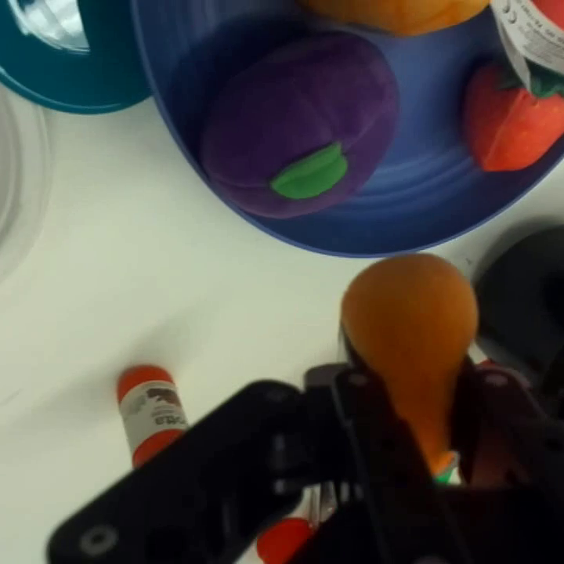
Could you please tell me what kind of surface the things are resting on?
A plain white tabletop

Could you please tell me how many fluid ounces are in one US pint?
16 US fluid ounces

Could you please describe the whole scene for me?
A dark gripper is holding an orange, rounded object that narrows toward one end, above a light tabletop. Nearby is a blue dish with a purple toy that has a green patch, a red strawberry-like toy and part of a yellow-orange item. A small orange and white tube lies on the table, and parts of other dishes show at the edges.

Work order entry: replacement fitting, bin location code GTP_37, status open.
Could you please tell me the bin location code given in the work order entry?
The bin location code is GTP_37.

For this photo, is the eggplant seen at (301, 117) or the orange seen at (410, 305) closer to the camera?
the orange

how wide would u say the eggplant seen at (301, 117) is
roughly 0.082 m

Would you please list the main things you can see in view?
I can see a blue dish with colourful toy produce, an orange and white tube, part of a teal dish, a dark round object and a black gripper holding an orange item.

